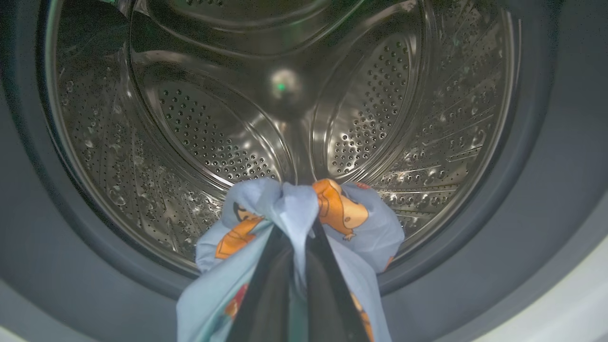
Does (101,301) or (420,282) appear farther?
(420,282)

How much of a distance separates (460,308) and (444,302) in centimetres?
1.3

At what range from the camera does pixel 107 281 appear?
0.15m

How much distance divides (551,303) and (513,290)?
0.02 m

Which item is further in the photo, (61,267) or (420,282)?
(420,282)

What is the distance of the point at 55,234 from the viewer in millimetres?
129

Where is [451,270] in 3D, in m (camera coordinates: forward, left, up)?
(0.188, -0.120, -0.071)

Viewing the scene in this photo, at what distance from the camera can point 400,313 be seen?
192 mm

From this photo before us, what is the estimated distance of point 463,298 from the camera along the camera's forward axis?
0.17 meters

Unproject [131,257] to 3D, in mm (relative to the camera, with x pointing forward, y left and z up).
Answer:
(177, 135, -57)

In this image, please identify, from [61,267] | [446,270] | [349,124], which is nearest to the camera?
[61,267]

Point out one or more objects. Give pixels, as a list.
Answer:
- printed light-blue garment (344, 208)
- perforated steel drum (214, 133)
- grey gasket (546, 190)

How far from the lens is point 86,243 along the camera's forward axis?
15.1cm

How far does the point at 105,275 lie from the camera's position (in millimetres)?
153

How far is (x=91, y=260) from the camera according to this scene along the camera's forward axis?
149 millimetres

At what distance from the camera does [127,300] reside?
15.5cm

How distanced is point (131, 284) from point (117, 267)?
1.6 centimetres
